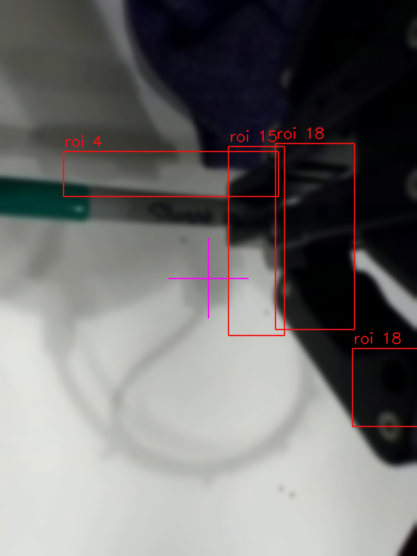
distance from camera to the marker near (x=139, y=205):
14.9 cm
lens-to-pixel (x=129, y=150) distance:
22.9 cm
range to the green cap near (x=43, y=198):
13.9 cm
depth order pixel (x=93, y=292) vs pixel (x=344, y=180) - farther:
pixel (x=93, y=292)
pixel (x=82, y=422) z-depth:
21.7 cm
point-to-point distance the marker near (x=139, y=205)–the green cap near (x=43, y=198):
3.1 cm
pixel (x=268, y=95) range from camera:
21.7 cm
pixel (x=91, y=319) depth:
21.9 cm
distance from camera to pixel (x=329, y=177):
13.6 cm
